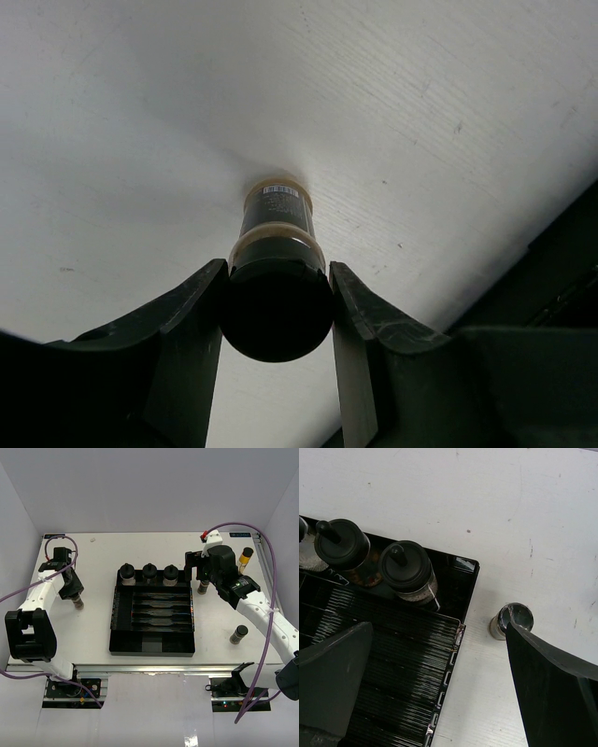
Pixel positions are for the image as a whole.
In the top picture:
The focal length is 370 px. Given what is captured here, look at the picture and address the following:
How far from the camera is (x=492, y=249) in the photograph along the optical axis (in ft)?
0.82

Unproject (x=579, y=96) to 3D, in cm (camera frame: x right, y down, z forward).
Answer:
(16.5, -7.5, 20.8)

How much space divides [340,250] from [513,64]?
14.6 cm

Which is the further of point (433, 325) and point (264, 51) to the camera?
point (433, 325)

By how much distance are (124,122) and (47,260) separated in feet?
0.37

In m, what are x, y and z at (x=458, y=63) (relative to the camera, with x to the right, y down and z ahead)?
(0.091, -0.090, 0.198)

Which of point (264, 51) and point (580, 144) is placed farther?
point (580, 144)

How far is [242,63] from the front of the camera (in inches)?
7.66

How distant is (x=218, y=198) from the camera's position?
0.23 metres

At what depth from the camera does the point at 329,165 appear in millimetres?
221

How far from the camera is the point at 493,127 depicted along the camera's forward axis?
0.21m

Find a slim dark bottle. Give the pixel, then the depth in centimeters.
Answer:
(276, 281), 12.2 centimeters

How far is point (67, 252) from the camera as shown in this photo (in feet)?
0.79

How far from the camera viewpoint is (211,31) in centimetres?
18.7

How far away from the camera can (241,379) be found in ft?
0.97

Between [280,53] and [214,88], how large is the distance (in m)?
0.04

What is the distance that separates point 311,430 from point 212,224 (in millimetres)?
217

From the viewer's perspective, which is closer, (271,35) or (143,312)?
(143,312)
